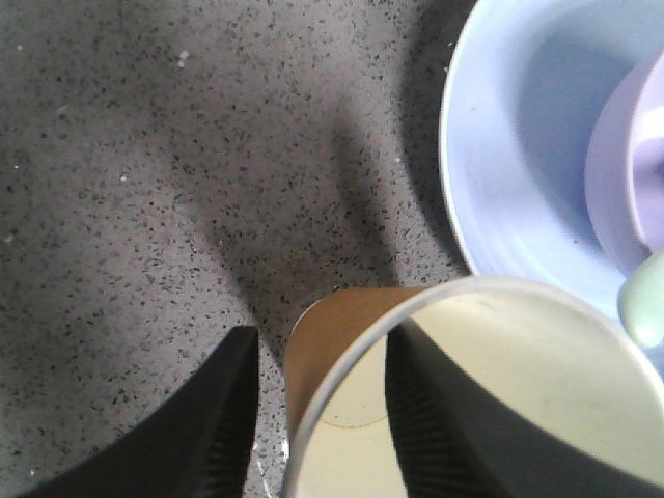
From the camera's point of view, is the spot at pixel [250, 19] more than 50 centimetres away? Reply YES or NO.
NO.
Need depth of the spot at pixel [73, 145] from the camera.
21.4 centimetres.
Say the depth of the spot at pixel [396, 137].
23.4 centimetres.
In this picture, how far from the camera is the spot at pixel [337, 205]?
22.9 centimetres.
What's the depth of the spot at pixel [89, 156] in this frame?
21.5 centimetres.
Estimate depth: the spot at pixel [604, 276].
24.3 centimetres.
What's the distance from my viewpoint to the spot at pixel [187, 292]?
21.9 centimetres.
